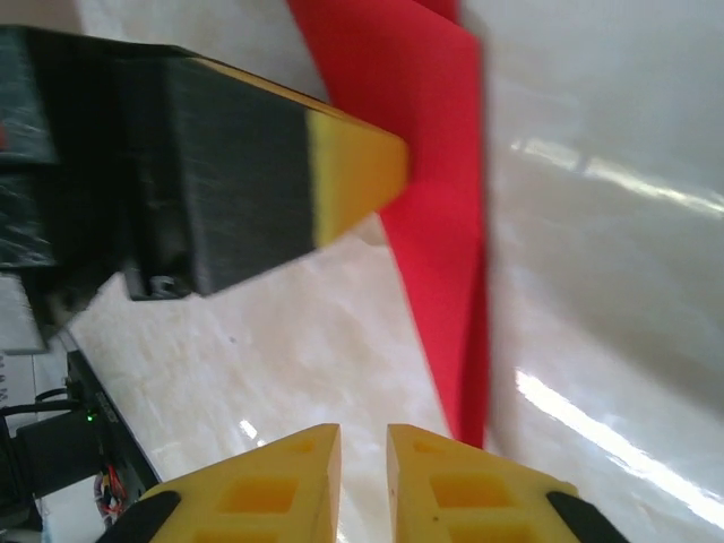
camera depth of the red paper @ (398, 65): 136 mm
in-plane offset from the tool axis to the red paper @ (398, 65): right by 11 mm / up by 72 mm
